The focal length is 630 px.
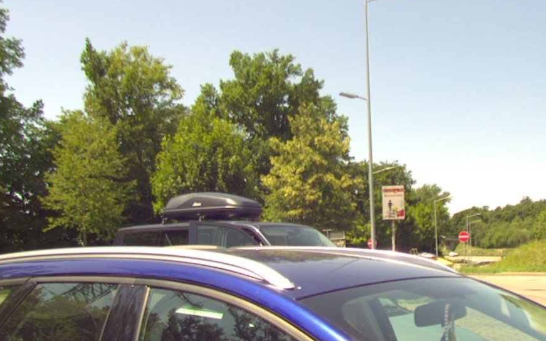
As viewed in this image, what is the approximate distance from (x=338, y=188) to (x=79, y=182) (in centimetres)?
1492

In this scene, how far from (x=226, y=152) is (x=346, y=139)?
12.6 m

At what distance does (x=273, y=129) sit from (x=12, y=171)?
3802cm

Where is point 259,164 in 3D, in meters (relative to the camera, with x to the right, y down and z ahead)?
(-1.52, -0.58, 69.41)

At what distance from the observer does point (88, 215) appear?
108 ft

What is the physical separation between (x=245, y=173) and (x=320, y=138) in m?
11.9

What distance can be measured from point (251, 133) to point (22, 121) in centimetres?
3348

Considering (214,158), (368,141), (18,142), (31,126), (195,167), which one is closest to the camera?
(368,141)

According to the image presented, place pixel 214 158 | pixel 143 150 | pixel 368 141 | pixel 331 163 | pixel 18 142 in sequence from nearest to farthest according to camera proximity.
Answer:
pixel 331 163
pixel 368 141
pixel 214 158
pixel 18 142
pixel 143 150

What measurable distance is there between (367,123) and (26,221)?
22024 millimetres

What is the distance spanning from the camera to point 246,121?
71.0m

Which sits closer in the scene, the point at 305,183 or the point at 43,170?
the point at 305,183

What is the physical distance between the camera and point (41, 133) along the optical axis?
1920 inches

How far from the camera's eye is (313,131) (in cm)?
2550

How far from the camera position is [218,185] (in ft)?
112

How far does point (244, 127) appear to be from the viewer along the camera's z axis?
73.9 metres

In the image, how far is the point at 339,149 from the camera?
25.0 meters

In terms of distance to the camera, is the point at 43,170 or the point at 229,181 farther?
the point at 43,170

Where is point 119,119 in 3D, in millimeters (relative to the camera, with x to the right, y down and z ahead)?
(-11245, -3548, 46670)

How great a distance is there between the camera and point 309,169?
25.6 meters

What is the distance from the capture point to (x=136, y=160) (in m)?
47.8

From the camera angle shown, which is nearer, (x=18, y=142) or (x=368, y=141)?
(x=368, y=141)

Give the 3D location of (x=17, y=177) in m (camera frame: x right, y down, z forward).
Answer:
(-15.30, 0.48, 37.69)
